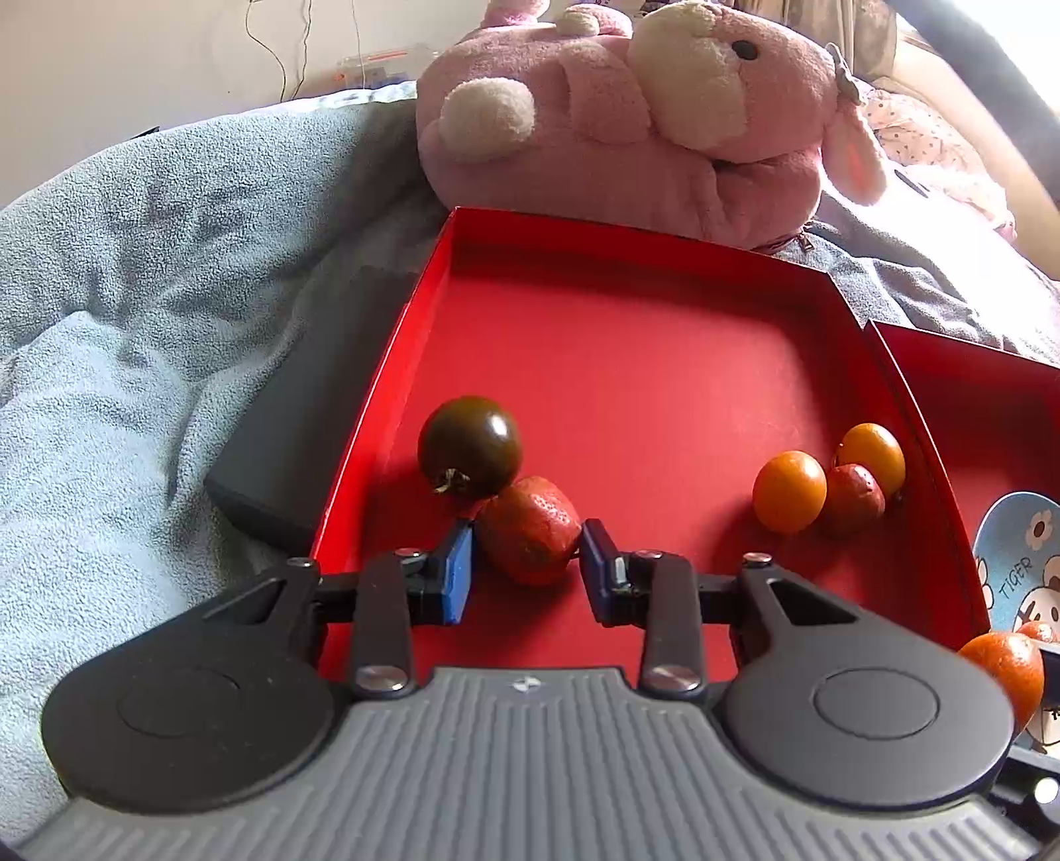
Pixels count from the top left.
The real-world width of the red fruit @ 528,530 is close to 3 centimeters.
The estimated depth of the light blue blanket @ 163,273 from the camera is 26 centimeters.
